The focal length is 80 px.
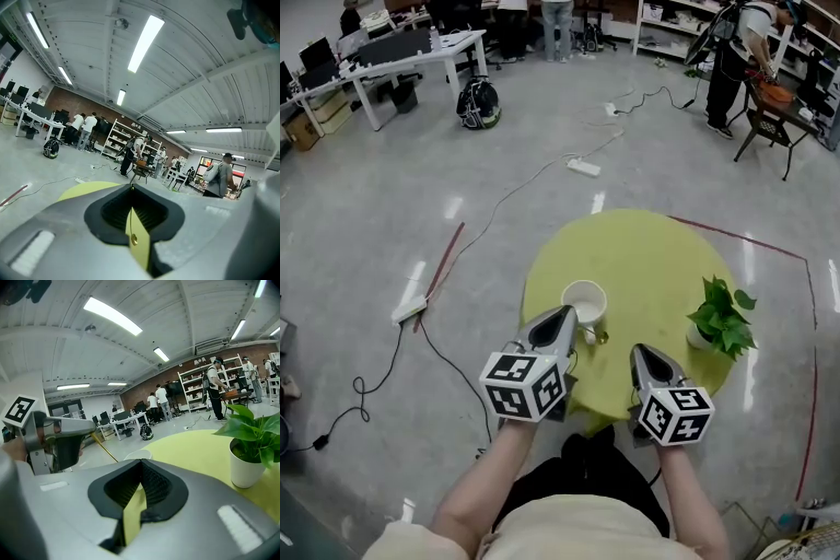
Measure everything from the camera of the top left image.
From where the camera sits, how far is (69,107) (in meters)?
3.28

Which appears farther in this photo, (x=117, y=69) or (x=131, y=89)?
(x=131, y=89)

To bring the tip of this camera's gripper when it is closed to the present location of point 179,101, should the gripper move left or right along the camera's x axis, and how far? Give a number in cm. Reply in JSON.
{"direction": "right", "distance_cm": 123.6}

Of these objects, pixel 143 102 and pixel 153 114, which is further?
pixel 153 114

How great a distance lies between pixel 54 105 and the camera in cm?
290.9

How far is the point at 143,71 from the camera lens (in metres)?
1.76

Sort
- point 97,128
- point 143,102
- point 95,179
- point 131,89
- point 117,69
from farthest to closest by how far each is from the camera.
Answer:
point 97,128
point 143,102
point 131,89
point 117,69
point 95,179

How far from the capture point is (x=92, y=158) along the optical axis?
254.1 centimetres

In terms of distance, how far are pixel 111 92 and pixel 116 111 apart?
113.4 cm

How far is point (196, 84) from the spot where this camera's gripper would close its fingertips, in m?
2.19

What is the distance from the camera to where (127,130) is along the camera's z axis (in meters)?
4.33

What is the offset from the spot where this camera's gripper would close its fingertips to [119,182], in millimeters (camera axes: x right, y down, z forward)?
(-518, 1031, 1831)

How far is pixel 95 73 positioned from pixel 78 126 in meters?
2.05

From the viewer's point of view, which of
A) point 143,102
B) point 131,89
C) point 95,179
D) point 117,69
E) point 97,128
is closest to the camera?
point 95,179

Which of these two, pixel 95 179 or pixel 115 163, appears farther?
pixel 115 163

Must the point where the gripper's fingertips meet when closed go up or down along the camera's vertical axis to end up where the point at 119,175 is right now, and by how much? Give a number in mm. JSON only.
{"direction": "down", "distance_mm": 1042}

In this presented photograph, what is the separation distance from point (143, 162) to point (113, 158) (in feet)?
6.68

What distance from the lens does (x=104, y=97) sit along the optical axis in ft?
11.62

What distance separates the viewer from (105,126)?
3956mm

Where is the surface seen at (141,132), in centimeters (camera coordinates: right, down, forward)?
(10.7, -39.4, 440.6)

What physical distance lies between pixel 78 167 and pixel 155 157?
3791mm

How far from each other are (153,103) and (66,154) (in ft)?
11.18

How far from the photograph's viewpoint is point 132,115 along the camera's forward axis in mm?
4584

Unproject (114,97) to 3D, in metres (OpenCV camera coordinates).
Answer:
(-1.153, -2.060, 3.603)

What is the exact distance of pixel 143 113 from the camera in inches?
148.95

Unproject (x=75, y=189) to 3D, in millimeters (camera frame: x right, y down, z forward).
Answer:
(-286, 226, 269)

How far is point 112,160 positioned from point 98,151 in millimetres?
897
